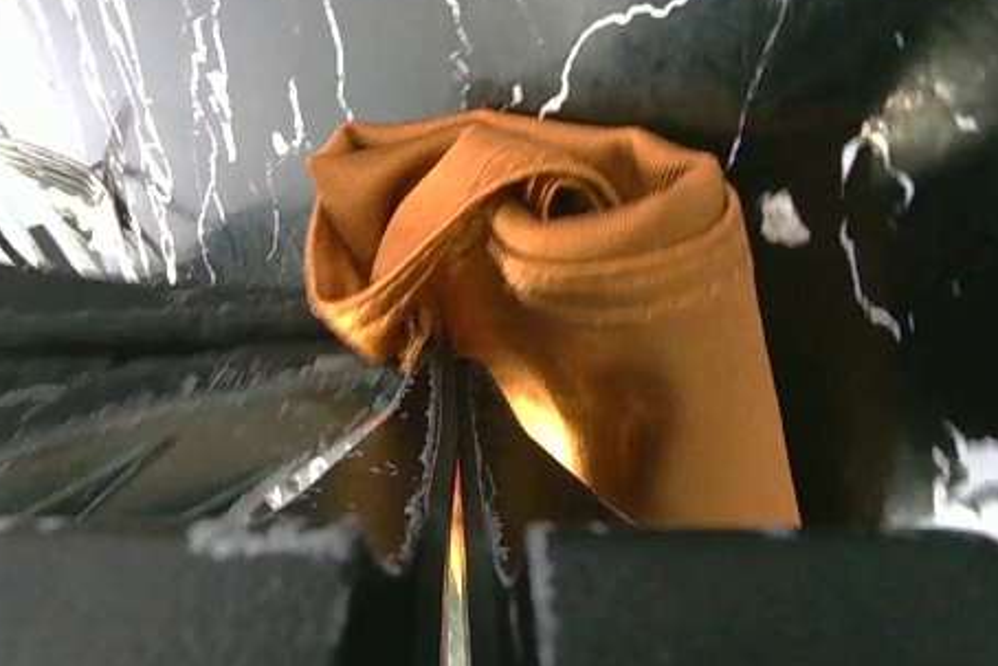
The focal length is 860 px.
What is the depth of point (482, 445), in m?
0.099
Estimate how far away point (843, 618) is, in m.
0.031
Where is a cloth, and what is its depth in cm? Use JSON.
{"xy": [577, 258], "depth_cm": 10.2}
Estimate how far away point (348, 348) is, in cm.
13.7
